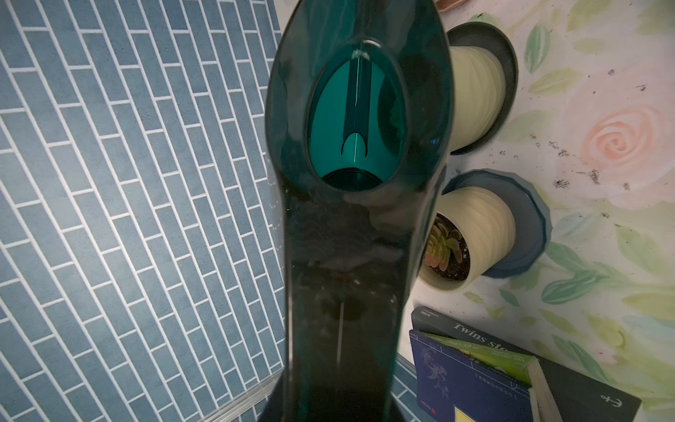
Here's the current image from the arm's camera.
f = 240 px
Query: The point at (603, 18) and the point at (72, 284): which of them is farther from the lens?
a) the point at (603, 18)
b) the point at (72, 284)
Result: b) the point at (72, 284)
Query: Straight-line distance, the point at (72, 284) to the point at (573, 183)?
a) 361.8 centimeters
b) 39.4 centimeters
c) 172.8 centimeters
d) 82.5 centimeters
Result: d) 82.5 centimeters
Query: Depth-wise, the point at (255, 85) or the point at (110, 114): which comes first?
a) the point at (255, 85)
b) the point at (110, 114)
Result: b) the point at (110, 114)
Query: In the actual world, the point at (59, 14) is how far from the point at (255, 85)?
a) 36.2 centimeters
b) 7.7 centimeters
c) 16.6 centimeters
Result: a) 36.2 centimeters
